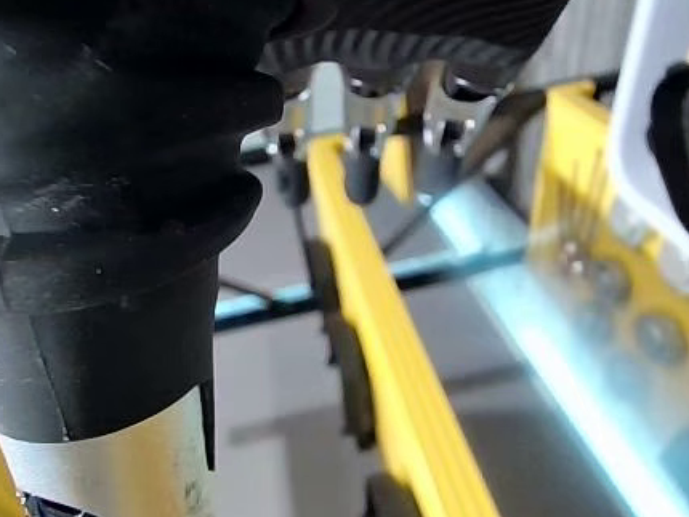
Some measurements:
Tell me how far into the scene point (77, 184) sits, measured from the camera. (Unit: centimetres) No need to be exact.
5 cm

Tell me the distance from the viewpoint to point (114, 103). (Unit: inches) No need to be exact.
2 in

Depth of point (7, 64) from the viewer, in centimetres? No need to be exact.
4 cm

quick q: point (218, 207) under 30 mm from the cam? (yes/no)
No

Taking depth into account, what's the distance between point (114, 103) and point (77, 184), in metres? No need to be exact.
0.01 m

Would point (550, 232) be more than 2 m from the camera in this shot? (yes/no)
No

